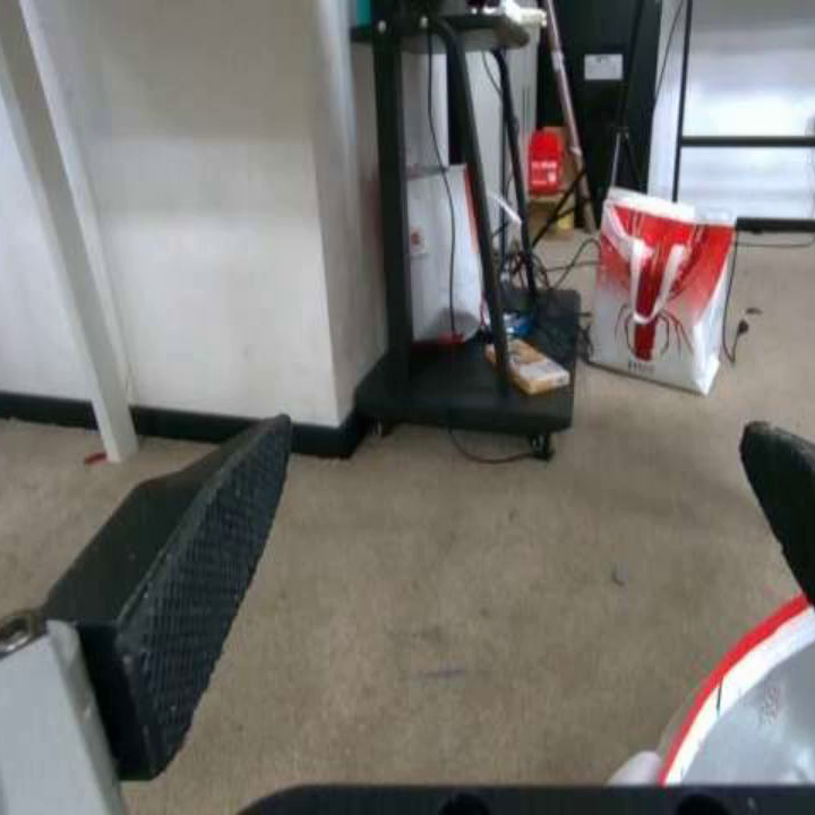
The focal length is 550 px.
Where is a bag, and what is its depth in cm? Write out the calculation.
Pixel: (659, 301)
Edges: (597, 283), (725, 298)
Size in pixels = sqrt((725 - 597)^2 + (298 - 283)^2) = 129 px
True size: about 27.4 cm
Distance = focal length * true size / size in pixels = 550 * 27.4 / 129 = 116.8 cm
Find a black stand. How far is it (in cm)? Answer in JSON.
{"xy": [444, 386], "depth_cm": 106.5}
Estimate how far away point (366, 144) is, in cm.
102.7
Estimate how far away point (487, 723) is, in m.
0.586
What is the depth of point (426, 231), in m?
1.072
